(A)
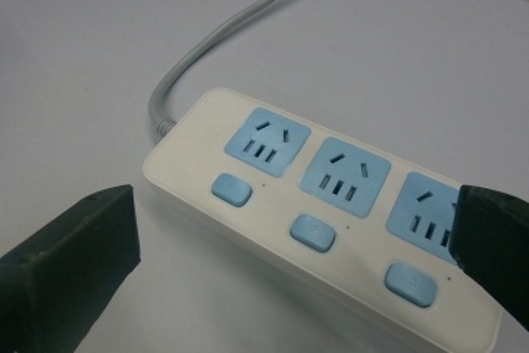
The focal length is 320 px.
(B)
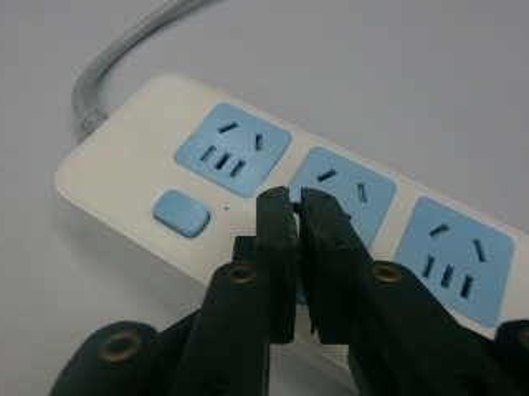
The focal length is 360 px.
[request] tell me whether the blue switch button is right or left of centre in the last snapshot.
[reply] Left.
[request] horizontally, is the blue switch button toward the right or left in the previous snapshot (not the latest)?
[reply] Right.
